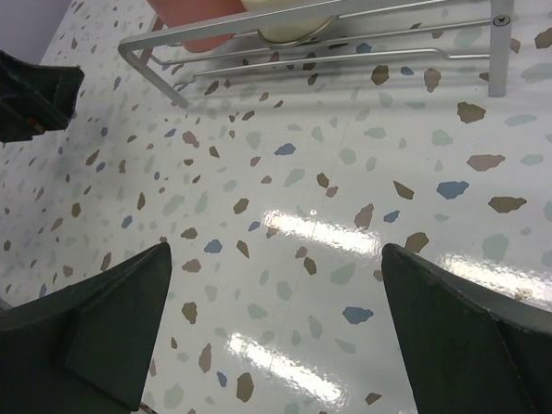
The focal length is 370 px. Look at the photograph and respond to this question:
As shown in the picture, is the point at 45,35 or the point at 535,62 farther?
the point at 45,35

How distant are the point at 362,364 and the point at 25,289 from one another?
400 millimetres

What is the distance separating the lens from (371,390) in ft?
0.72

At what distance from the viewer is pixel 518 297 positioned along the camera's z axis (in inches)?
7.85

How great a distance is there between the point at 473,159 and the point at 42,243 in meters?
0.47

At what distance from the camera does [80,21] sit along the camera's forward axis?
1.972 feet

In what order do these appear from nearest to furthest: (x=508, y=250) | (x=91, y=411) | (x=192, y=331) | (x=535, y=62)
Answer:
(x=91, y=411), (x=508, y=250), (x=535, y=62), (x=192, y=331)

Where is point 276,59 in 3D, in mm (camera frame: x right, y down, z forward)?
(1, -142, 352)

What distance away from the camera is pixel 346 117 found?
29.2cm

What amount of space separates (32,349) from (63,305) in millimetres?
17

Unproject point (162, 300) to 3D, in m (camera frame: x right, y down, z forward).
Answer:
(-0.043, 0.035, 0.138)

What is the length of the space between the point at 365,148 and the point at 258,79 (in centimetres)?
14.0

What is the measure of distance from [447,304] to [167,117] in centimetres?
37.3

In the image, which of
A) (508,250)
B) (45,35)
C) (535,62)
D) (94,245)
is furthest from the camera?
(45,35)

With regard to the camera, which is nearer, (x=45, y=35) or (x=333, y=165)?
(x=333, y=165)

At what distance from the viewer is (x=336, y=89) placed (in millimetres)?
306

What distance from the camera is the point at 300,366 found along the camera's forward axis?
24.4 cm

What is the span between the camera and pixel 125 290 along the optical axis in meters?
0.11

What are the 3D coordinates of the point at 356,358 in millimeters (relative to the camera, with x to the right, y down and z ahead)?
(51, 96, 229)

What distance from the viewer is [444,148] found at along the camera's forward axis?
246mm

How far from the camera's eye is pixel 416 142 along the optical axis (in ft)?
0.84

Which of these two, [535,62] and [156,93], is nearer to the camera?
[535,62]

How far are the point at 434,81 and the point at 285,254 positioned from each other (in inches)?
6.67
